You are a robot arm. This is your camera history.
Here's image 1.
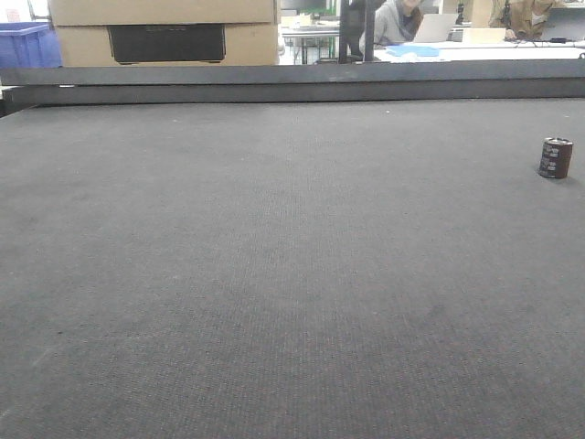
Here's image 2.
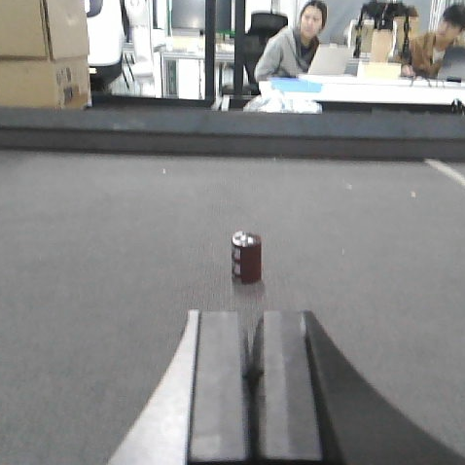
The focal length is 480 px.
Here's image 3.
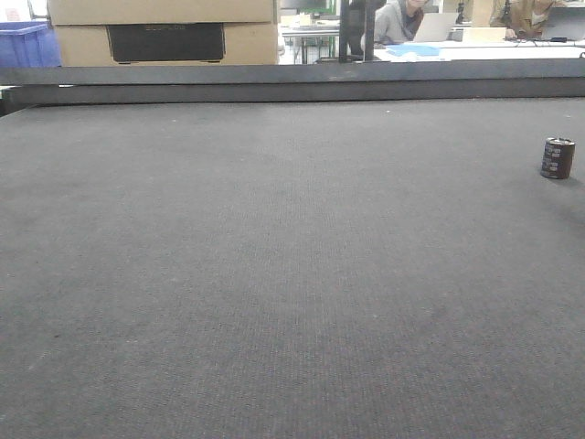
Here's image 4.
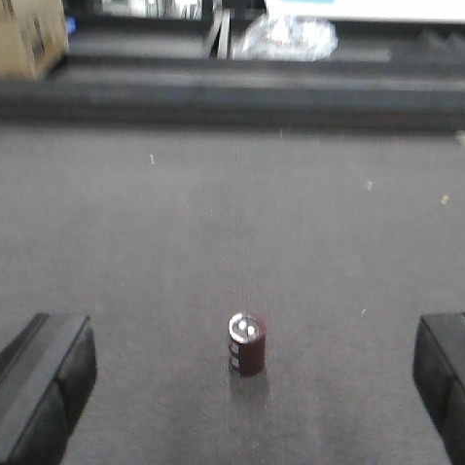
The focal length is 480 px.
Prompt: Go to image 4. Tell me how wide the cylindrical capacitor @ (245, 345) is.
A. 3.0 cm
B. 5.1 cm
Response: A

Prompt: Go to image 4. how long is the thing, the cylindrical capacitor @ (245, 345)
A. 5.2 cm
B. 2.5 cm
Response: A

